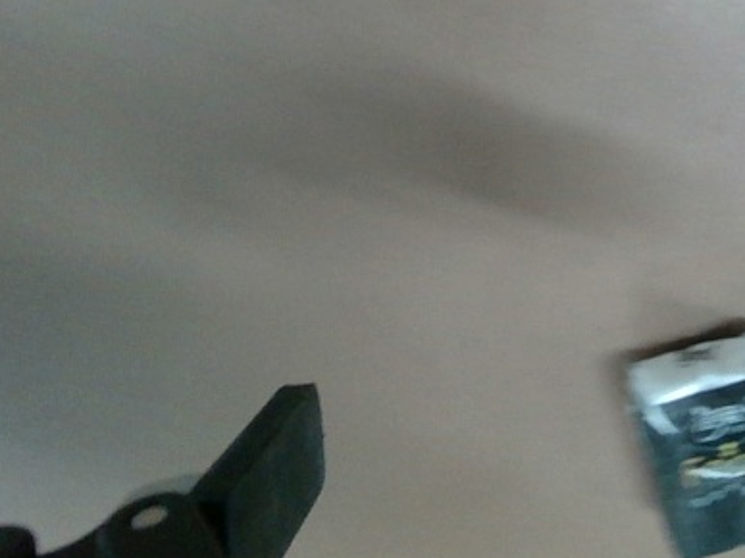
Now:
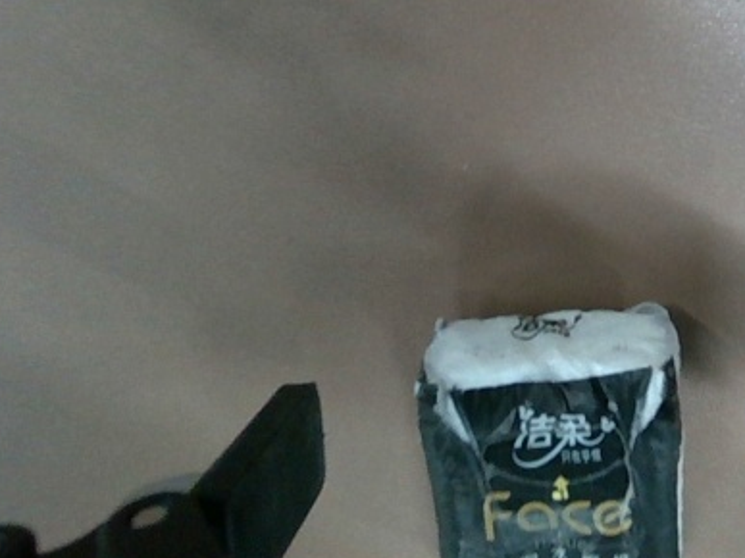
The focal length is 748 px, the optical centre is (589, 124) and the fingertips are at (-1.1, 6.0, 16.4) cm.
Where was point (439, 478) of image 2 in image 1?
[654, 458]
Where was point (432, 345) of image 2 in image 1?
[628, 380]
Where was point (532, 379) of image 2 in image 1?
[699, 390]
